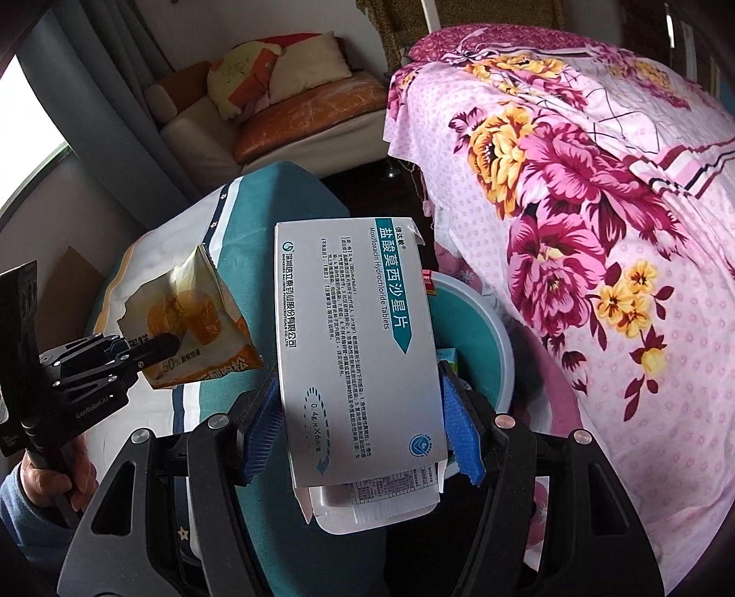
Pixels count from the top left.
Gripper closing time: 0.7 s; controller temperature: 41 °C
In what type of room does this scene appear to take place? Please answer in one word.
Bedroom

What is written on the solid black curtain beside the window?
The curtain beside the window is grey-blue rather than black, and no writing is visible on it.

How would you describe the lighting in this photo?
Daylight from the left, with dim corners

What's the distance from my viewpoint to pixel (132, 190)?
655 mm

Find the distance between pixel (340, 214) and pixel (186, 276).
431 mm

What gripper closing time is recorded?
The recorded gripper closing time is 0.7 s.

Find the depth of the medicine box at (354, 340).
105 mm

